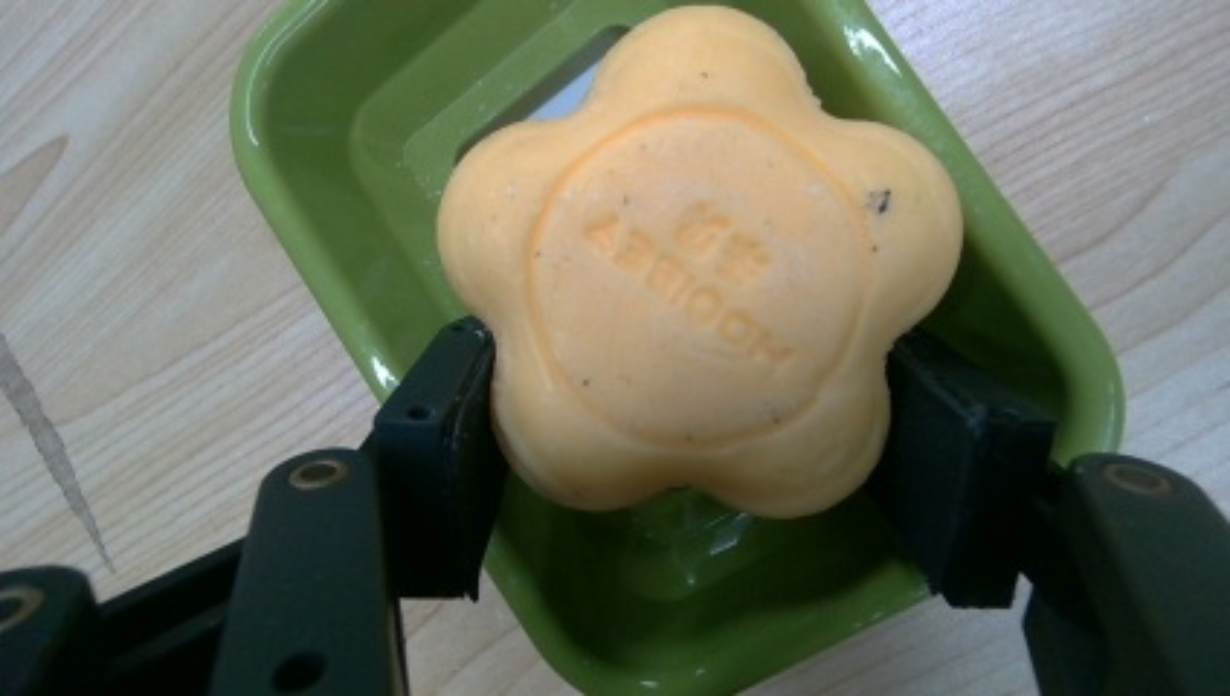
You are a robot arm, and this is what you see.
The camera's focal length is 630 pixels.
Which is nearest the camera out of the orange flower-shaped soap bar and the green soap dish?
orange flower-shaped soap bar
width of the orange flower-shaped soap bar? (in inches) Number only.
2.2
